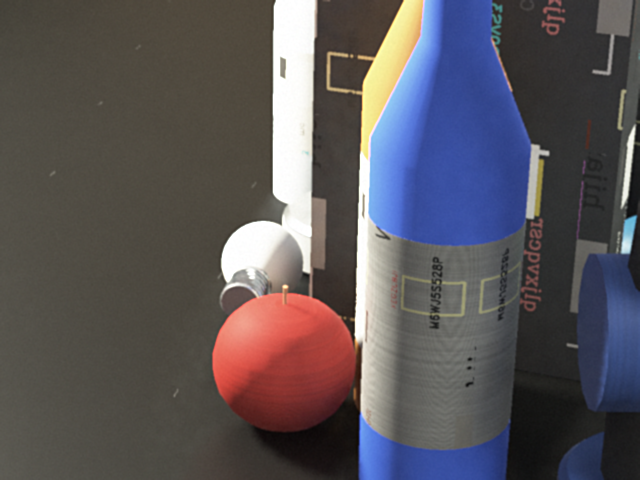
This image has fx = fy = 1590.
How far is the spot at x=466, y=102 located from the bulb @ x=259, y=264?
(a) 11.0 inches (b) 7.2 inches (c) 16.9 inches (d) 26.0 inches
(a) 11.0 inches
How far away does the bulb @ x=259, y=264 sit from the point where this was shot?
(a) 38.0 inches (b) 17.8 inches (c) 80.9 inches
(a) 38.0 inches
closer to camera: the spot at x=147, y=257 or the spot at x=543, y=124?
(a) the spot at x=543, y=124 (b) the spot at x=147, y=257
(a) the spot at x=543, y=124
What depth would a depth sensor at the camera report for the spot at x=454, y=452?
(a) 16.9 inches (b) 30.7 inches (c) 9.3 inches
(b) 30.7 inches
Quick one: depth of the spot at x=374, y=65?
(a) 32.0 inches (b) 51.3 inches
(a) 32.0 inches
